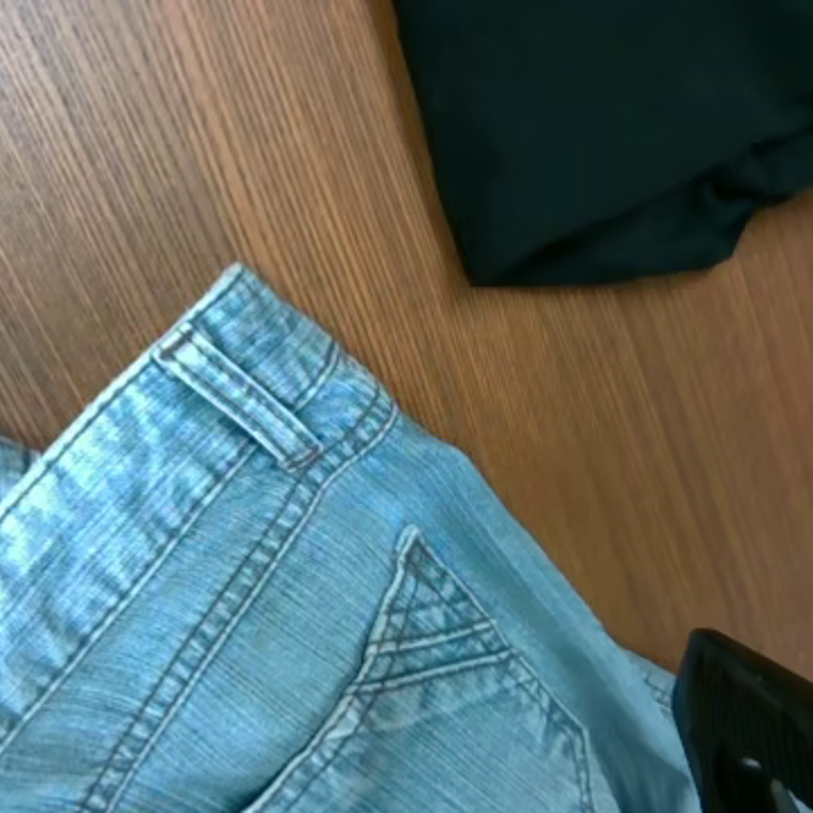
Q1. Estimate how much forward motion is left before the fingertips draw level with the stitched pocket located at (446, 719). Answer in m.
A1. 0.10 m

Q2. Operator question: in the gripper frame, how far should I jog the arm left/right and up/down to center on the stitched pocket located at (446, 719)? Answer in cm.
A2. right: 4 cm, down: 12 cm

